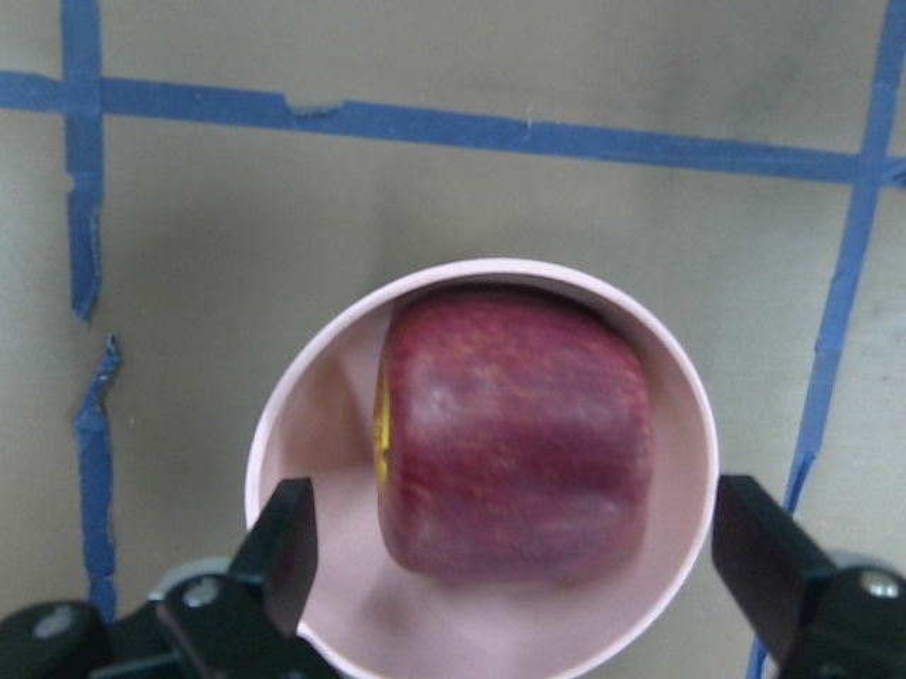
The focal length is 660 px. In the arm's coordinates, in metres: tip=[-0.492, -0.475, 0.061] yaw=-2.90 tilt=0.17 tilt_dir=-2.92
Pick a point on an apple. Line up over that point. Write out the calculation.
Apple: at (514, 439)
Going straight down, the gripper lands at: (505, 484)
Offset right in the picture ≈ 0.003 m
Offset up in the picture ≈ 0.012 m
Picture right, in the arm's axes = (cos(yaw), sin(yaw)) = (cos(-2.90), sin(-2.90)) = (-0.971, -0.239)
Picture up, in the arm's axes = (-sin(yaw), cos(yaw)) = (0.239, -0.971)
Move = offset right × picture right + offset up × picture up = 0.003 × (-0.971, -0.239) + 0.012 × (0.239, -0.971) = (0.000, -0.012) m
Goal = tip + move = (-0.492, -0.475) + (0.000, -0.012) = (-0.492, -0.487) m
Length of the move = √(0.000² + (-0.012)²) = 0.012 m
Already lined up (within 0.02 m)? 0.012 < 0.02, so yes
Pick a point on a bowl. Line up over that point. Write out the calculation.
Bowl: at (382, 621)
Going straight down, the gripper lands at: (505, 484)
Offset right in the picture ≈ -0.033 m
Offset up in the picture ≈ -0.057 m
Picture right, in the arm's axes = (cos(yaw), sin(yaw)) = (cos(-2.90), sin(-2.90)) = (-0.971, -0.239)
Picture up, in the arm's axes = (-sin(yaw), cos(yaw)) = (0.239, -0.971)
Move = offset right × picture right + offset up × picture up = -0.033 × (-0.971, -0.239) + (-0.057) × (0.239, -0.971) = (0.018, 0.063) m
Goal = tip + move = (-0.492, -0.475) + (0.018, 0.063) = (-0.474, -0.412) m
Length of the move = √(0.018² + 0.063²) = 0.066 m
Already lined up (within 0.02 m)? 0.066 ≥ 0.02, so no
